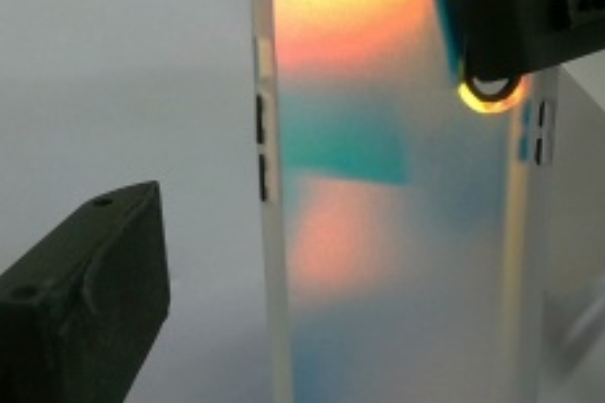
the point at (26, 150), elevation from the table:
0 millimeters.
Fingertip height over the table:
110 millimeters.
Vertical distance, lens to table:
180 millimeters.
